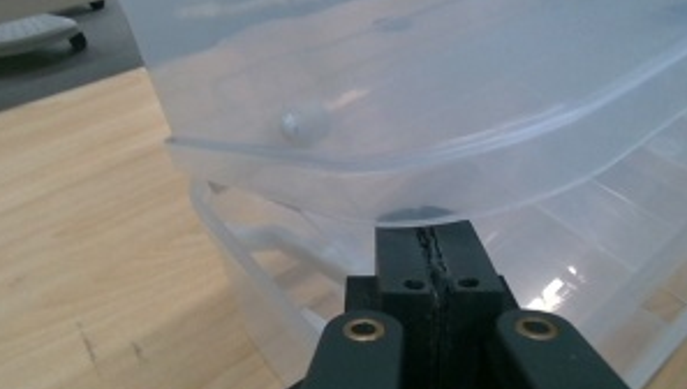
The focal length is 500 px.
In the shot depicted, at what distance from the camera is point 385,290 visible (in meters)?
0.079

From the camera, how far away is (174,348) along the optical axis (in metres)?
0.275

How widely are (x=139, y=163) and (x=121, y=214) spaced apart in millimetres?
56

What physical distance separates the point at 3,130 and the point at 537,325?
0.476m

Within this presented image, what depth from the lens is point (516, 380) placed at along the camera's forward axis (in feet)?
0.209

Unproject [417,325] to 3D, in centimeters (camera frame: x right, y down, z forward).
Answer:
(1.2, 2.1, 7.9)

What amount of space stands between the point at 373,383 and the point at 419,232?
1.79 inches

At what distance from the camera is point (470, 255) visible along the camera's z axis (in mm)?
87

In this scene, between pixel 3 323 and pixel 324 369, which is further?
pixel 3 323

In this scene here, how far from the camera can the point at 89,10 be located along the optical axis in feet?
6.711

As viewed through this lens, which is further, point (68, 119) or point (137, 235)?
point (68, 119)

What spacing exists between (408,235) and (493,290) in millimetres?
25

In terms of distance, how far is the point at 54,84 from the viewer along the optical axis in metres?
1.646

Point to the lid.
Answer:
(477, 70)

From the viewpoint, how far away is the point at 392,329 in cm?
7.1

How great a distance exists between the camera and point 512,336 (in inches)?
2.74

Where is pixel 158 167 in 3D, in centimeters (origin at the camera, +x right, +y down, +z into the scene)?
(-14.1, -2.0, 39.2)

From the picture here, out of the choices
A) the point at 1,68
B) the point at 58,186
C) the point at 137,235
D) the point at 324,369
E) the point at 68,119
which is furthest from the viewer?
the point at 1,68
